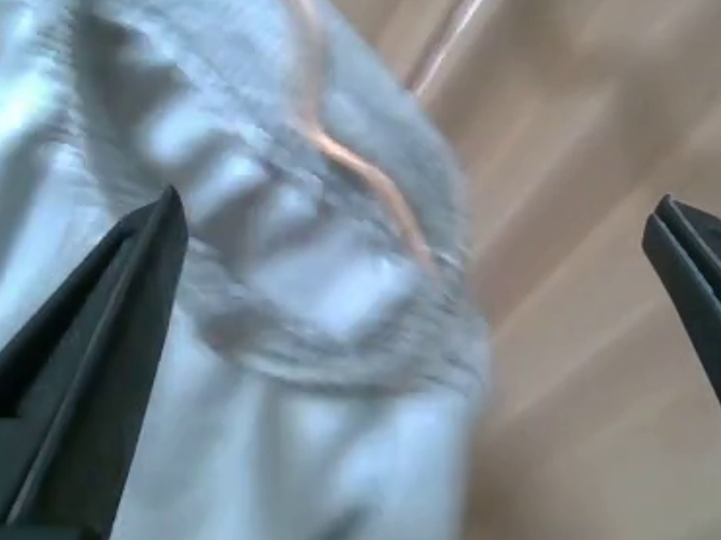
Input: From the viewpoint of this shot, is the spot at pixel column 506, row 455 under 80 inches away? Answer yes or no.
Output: Yes
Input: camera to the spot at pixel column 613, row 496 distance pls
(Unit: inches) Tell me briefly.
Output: Depth: 32.8 inches.
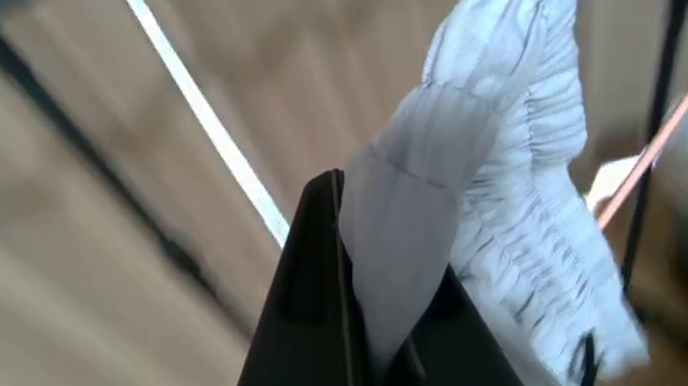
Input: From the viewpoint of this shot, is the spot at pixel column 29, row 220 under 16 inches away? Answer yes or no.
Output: No
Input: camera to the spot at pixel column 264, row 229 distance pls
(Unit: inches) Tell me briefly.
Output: Depth: 30.8 inches.
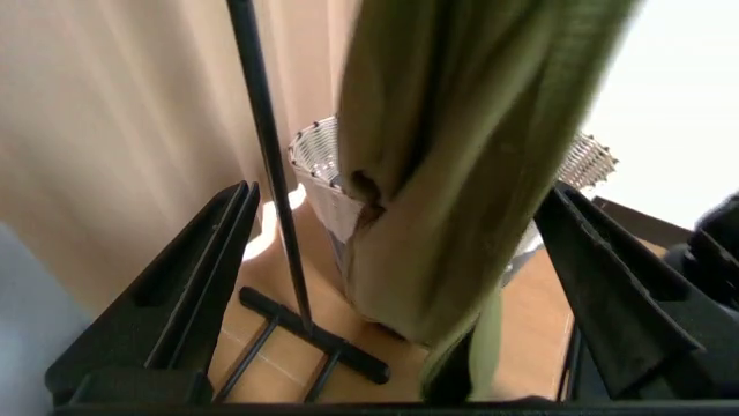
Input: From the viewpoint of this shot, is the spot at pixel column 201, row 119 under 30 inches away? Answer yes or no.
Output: Yes
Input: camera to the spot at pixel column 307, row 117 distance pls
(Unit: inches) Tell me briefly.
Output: Depth: 34.3 inches.
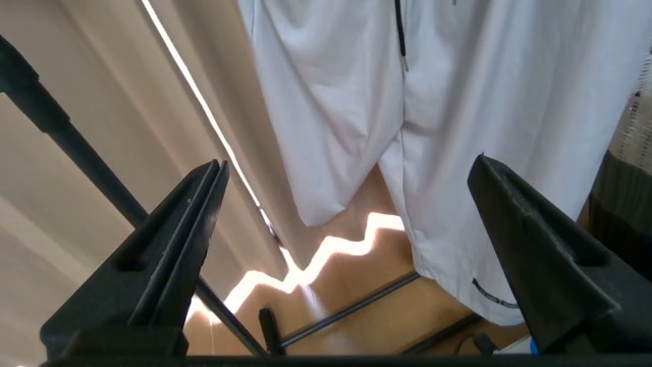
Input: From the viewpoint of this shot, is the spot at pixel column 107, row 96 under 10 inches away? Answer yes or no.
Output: No
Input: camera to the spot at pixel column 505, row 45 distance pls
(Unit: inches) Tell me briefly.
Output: Depth: 9.8 inches.
